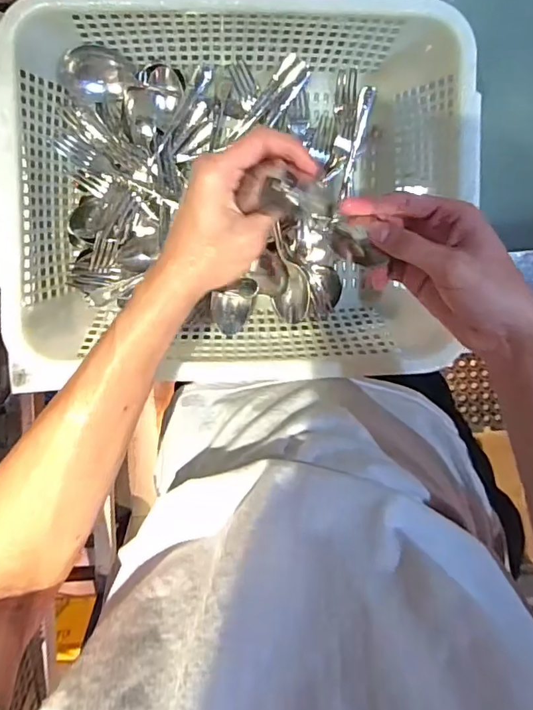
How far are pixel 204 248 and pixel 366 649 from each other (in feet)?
0.765

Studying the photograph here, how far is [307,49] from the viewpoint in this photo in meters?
0.453

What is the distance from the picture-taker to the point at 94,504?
0.373m

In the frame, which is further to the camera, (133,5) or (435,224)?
(133,5)

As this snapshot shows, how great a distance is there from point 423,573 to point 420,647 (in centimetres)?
5.4

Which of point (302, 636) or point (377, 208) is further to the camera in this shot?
point (377, 208)

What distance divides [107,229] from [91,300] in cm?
7.8

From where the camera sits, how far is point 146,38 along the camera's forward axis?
0.427 m

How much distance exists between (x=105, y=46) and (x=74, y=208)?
0.562 feet

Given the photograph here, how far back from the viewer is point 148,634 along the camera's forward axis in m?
0.318

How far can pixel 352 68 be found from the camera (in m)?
0.480

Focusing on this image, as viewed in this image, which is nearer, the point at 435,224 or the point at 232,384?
the point at 435,224

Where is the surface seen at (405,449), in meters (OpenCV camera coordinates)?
(0.120, 0.069, 0.475)

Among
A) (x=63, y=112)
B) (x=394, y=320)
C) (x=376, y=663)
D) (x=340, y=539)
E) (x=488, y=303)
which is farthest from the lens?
(x=394, y=320)

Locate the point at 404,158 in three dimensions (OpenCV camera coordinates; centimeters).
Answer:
(15.5, -22.5, 52.2)

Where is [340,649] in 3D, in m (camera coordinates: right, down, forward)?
(0.036, 0.138, 0.304)

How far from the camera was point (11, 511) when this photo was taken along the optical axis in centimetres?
33.5

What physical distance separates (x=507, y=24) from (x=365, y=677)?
93.8 cm

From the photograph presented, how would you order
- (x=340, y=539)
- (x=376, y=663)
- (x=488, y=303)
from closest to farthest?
1. (x=376, y=663)
2. (x=488, y=303)
3. (x=340, y=539)

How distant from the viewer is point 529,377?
13.32 inches

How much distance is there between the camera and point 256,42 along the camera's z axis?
0.443 metres

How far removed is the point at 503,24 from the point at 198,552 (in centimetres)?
92.3

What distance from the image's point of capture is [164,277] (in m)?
0.329
